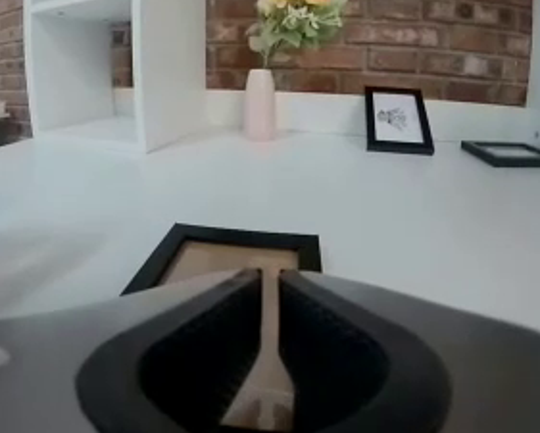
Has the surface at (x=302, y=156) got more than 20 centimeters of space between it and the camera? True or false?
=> true
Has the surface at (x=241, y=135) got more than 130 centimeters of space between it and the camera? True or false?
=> false
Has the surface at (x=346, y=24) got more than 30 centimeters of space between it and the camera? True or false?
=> true
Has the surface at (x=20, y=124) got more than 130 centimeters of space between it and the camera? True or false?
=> false
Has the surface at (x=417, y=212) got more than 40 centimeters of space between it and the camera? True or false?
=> false
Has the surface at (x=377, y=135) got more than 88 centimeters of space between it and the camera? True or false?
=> false
